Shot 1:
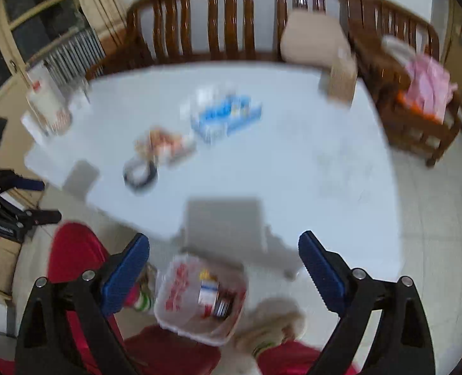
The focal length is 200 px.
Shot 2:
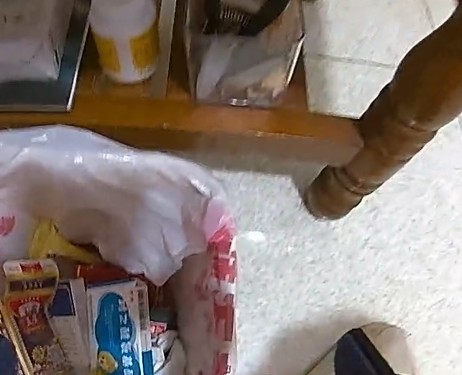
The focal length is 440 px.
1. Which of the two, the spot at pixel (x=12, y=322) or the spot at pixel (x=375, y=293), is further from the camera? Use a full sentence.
As for the spot at pixel (x=12, y=322) and the spot at pixel (x=375, y=293), the farther away is the spot at pixel (x=375, y=293).
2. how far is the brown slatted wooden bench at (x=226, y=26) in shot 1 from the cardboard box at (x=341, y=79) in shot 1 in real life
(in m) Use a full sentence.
The 3D distance between the cardboard box at (x=341, y=79) in shot 1 and the brown slatted wooden bench at (x=226, y=26) in shot 1 comes to 1.100 m.
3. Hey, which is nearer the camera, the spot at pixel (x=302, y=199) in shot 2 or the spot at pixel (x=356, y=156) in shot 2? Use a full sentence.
Between the spot at pixel (x=302, y=199) in shot 2 and the spot at pixel (x=356, y=156) in shot 2, the one closer to the camera is the spot at pixel (x=356, y=156) in shot 2.
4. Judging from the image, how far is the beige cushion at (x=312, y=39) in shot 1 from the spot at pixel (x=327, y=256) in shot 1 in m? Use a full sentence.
The vector from the beige cushion at (x=312, y=39) in shot 1 to the spot at pixel (x=327, y=256) in shot 1 has a length of 1.134 m.
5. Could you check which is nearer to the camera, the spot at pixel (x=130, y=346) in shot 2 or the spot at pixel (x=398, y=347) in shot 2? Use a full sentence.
Of the spot at pixel (x=130, y=346) in shot 2 and the spot at pixel (x=398, y=347) in shot 2, nearest the camera position is the spot at pixel (x=130, y=346) in shot 2.
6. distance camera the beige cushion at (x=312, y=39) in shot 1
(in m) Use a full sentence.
Along the camera's viewing axis, the beige cushion at (x=312, y=39) in shot 1 is 0.754 m out.
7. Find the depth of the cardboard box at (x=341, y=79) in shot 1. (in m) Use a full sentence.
From where the picture was taken, the cardboard box at (x=341, y=79) in shot 1 is about 0.286 m away.
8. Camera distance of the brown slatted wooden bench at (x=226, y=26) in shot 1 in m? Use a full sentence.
The distance between the lens and the brown slatted wooden bench at (x=226, y=26) in shot 1 is 0.948 m.
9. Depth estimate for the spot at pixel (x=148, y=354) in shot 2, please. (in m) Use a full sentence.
Seen from the camera, the spot at pixel (x=148, y=354) in shot 2 lies at a depth of 0.360 m.
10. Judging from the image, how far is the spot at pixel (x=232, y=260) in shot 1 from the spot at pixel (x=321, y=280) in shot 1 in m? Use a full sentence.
The estimated distance from the spot at pixel (x=321, y=280) in shot 1 to the spot at pixel (x=232, y=260) in shot 1 is 0.146 m.
